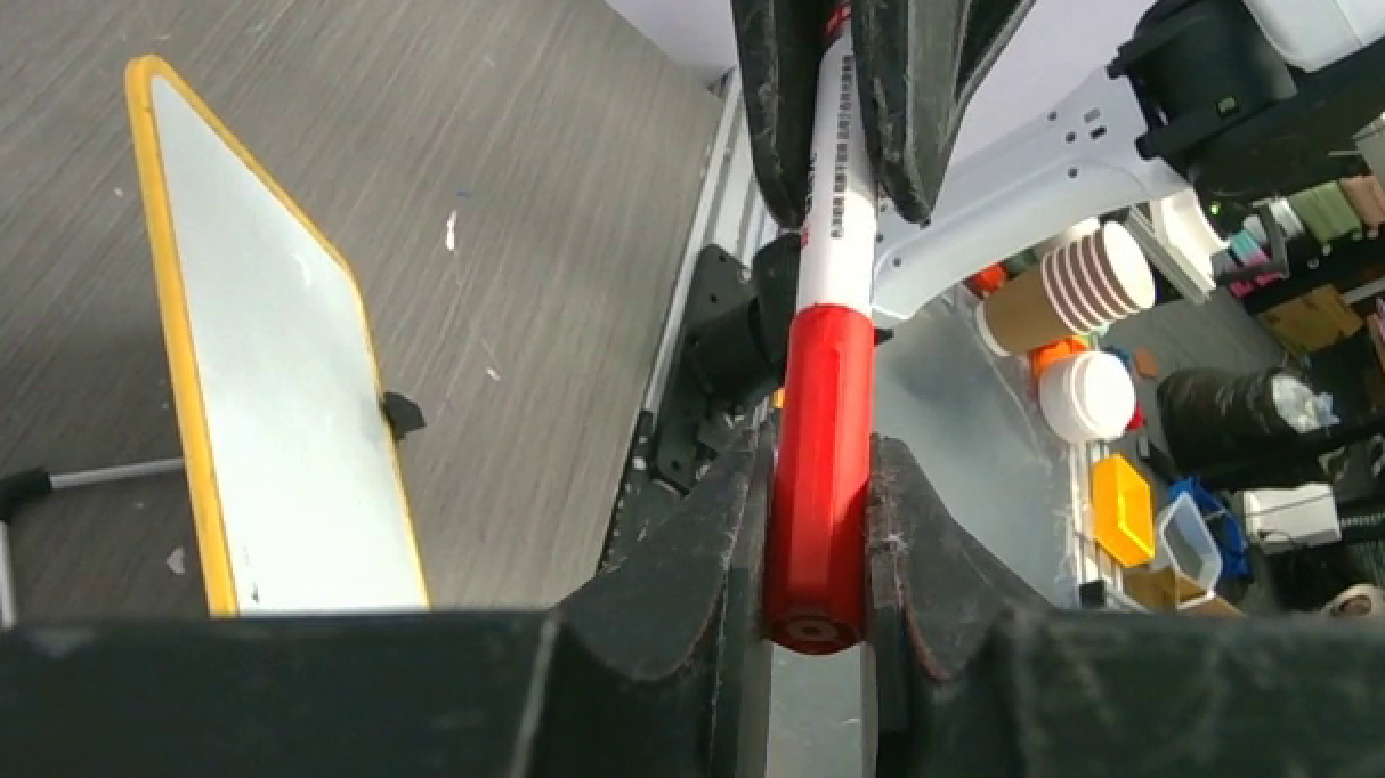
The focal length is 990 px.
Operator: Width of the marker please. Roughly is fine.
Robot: 11 mm.
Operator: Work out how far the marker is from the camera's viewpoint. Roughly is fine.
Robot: 111 mm.
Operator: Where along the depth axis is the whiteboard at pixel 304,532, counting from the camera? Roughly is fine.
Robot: 311 mm.
